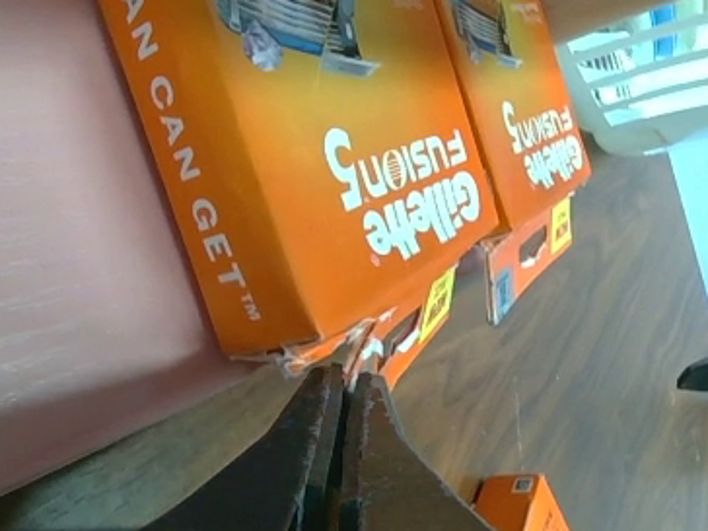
distance camera pixel (121, 477)
15.9cm
does the camera sit more than 8cm from pixel (30, 269)
yes
Where along the depth axis is pixel (631, 113), counting from the camera?
43.7cm
